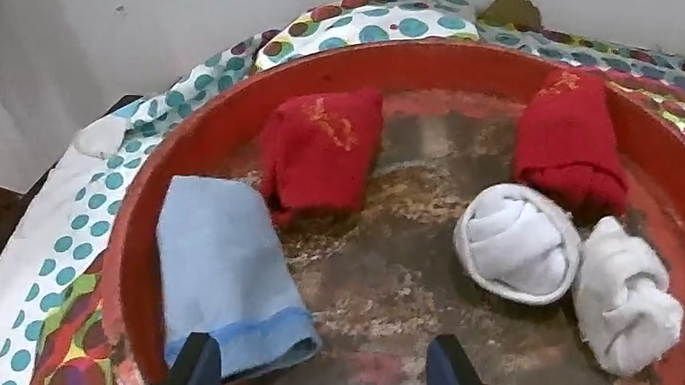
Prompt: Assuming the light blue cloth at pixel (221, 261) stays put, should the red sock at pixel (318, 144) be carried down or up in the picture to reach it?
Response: Down.

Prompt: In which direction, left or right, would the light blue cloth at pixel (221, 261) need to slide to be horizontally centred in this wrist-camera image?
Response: Right.

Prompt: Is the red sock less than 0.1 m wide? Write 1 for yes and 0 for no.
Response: 1

